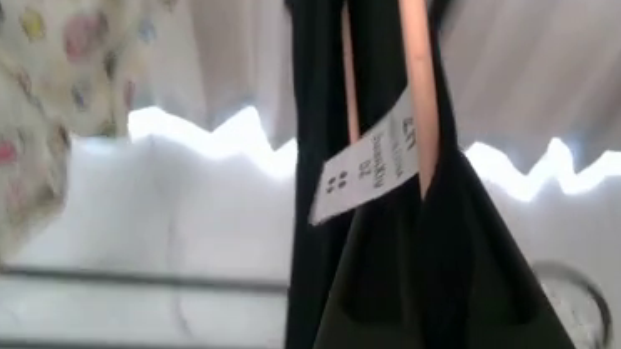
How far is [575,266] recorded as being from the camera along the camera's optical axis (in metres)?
1.290

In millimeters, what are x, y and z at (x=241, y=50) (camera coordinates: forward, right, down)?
(1198, -145, -270)

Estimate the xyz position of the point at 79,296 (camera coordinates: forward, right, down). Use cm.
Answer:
(116.7, -47.1, 25.1)

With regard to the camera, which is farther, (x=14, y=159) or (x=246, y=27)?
(x=246, y=27)

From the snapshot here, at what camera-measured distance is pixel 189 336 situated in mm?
1155

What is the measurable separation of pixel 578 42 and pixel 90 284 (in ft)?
3.713

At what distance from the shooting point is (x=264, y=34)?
3.756 feet

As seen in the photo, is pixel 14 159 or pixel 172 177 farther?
pixel 172 177

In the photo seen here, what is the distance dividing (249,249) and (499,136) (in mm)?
707

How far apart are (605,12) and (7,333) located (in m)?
1.319

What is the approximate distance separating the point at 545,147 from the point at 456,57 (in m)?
0.457

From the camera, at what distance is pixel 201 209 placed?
127.3 centimetres

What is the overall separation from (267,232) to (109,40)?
0.739 m

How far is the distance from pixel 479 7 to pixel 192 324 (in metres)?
0.870

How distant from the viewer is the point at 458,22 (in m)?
1.048

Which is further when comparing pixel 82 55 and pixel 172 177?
pixel 172 177

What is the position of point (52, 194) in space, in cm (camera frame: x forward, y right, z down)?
(58.5, -26.2, 2.0)

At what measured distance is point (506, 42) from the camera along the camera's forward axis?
107.8 centimetres

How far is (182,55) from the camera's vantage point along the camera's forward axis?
121.4cm

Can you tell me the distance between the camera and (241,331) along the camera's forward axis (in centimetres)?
117.0

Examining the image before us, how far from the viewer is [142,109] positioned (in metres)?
1.354
